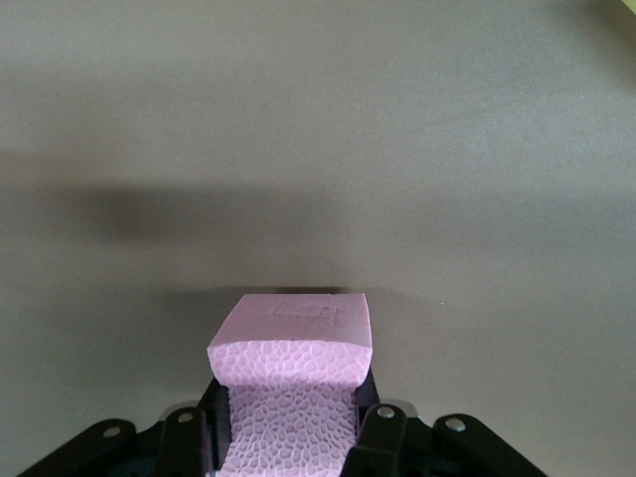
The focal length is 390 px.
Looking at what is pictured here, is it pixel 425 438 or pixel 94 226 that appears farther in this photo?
pixel 94 226

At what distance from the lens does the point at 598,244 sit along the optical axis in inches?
7.83

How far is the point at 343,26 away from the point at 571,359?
215 mm

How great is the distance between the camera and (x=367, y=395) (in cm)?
12.9

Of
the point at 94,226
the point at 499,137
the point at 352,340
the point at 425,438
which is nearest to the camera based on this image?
the point at 425,438

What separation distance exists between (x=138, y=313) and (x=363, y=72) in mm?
181

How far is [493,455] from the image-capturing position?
0.309 ft

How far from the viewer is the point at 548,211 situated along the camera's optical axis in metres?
0.197

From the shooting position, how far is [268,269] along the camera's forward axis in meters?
0.211

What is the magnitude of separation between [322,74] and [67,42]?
0.132m

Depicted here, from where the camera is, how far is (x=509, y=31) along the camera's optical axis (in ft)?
0.601

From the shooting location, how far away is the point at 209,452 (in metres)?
0.106

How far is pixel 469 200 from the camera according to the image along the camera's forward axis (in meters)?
0.199

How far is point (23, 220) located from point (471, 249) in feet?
0.814

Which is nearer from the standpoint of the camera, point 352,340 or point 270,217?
point 352,340

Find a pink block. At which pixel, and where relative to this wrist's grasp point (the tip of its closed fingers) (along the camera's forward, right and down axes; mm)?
(293, 338), offset (-30, 1, -26)

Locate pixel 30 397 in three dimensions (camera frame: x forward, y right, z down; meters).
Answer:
(0.236, -0.180, 0.098)

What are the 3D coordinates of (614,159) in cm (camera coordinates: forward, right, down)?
(19.1, 14.7, -4.0)
